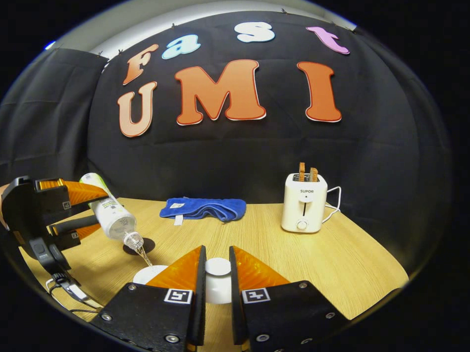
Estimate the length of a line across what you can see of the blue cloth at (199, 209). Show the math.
Physical span ≈ 31.8 cm
Endpoints: (159, 212), (246, 207)
Apparent span = √((246 - 159)² + (212 - 207)²) = 87 px
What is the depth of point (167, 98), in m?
0.572
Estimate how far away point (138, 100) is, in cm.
62.0
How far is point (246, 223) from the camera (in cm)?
45.9
